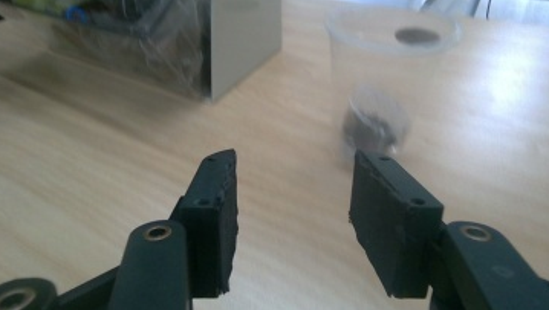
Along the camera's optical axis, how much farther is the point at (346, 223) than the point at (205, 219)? approximately 0.126 metres
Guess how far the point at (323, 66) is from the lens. approximately 0.339 metres
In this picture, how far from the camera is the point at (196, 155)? approximately 0.247 metres
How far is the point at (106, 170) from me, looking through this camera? approximately 0.239 metres
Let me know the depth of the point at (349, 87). approximately 0.197 metres
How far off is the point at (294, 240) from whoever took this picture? approximately 0.192 metres
